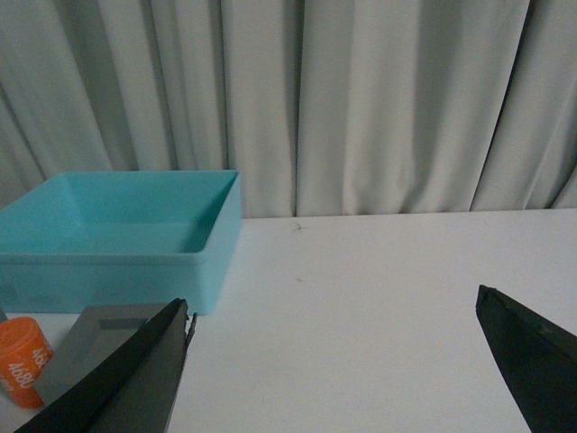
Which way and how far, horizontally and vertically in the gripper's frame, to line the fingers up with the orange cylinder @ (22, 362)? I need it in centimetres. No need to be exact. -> Move the gripper 25 centimetres to the left and 20 centimetres down.
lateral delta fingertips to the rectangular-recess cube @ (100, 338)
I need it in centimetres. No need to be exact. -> About 19 centimetres to the left, I think.
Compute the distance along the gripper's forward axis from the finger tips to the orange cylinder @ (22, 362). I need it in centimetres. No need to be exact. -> That'd be 14 centimetres.
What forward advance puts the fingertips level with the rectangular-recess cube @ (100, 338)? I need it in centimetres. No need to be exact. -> It's 16 centimetres.
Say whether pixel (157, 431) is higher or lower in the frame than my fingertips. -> In the frame, pixel (157, 431) appears lower than the fingertips.
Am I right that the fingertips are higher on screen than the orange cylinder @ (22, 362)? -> Yes.
